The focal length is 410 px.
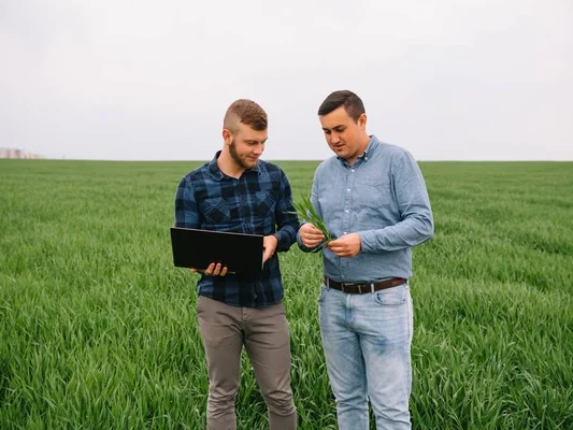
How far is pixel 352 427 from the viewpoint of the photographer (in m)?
2.21

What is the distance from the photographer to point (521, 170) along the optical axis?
116ft

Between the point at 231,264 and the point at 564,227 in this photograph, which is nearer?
the point at 231,264

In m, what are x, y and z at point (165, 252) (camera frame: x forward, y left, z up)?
(6.15, 1.81, -0.55)

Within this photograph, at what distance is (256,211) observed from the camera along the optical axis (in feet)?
7.49

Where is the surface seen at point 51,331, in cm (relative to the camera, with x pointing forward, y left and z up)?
(343, 195, -97)

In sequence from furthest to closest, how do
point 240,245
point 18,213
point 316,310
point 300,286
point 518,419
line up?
point 18,213, point 300,286, point 316,310, point 518,419, point 240,245

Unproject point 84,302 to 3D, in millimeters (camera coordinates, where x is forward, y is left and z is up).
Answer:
(3982, 1940, -842)

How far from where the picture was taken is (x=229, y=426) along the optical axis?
2.19 metres

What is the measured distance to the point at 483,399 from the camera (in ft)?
8.15

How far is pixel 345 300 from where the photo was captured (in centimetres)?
209

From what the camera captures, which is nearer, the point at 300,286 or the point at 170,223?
the point at 300,286

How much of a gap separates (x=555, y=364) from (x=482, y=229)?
19.1ft

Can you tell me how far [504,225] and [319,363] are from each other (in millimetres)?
7362

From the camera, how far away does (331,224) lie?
2219 millimetres

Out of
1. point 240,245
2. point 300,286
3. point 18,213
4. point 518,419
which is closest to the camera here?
point 240,245

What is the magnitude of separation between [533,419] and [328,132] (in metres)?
2.12

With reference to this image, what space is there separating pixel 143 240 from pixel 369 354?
18.7 ft

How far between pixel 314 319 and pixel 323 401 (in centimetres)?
104

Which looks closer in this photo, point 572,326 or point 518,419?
point 518,419

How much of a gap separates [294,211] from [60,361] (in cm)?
203

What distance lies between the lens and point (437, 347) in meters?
3.09

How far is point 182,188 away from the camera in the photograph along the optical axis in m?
2.26
